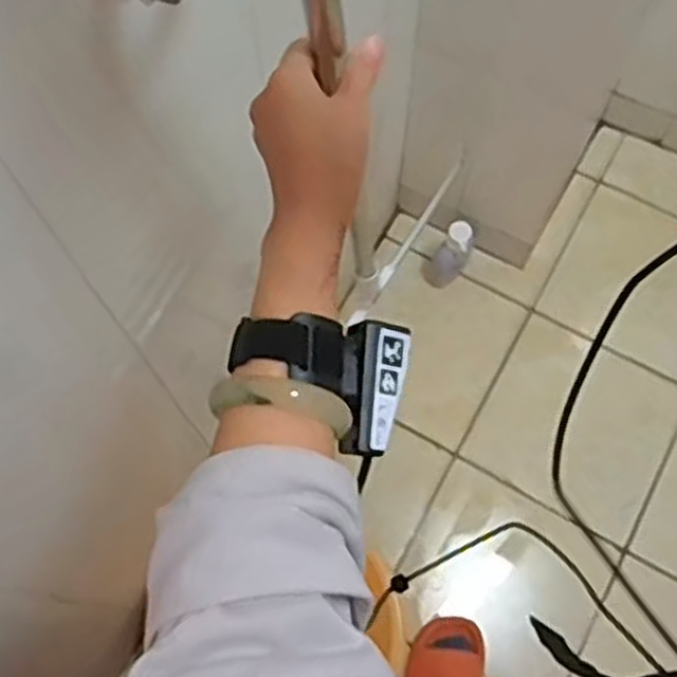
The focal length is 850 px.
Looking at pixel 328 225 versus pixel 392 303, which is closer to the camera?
pixel 328 225

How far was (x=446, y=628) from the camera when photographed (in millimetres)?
1413

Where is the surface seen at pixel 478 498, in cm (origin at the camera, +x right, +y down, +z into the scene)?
(24.0, 27.5, 151.4)

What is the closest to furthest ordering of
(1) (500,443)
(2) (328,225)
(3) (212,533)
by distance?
(3) (212,533) → (2) (328,225) → (1) (500,443)

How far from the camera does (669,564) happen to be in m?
1.495

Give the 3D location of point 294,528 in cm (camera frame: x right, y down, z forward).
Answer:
(-1.8, 7.7, 35.1)

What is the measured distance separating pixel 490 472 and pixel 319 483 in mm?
1202

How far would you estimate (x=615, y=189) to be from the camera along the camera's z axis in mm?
1713

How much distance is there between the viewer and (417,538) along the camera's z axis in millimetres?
1468

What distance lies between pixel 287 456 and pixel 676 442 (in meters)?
1.340

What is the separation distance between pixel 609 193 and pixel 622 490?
1.894 ft

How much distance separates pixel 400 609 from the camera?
143.1 centimetres

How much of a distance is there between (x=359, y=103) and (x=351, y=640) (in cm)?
28.6

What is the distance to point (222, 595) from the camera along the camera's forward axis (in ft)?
1.108

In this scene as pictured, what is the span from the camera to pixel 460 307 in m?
1.623

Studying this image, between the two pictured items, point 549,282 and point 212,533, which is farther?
point 549,282

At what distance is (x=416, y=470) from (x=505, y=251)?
45.7cm

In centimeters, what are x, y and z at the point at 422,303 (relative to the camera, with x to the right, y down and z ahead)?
(15.7, -6.8, 161.4)

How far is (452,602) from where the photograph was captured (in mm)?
1509

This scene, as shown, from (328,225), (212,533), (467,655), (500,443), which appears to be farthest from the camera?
(500,443)

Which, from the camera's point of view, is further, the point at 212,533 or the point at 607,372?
the point at 607,372

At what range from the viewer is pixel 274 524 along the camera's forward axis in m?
0.349

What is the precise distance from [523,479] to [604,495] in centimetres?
14.0
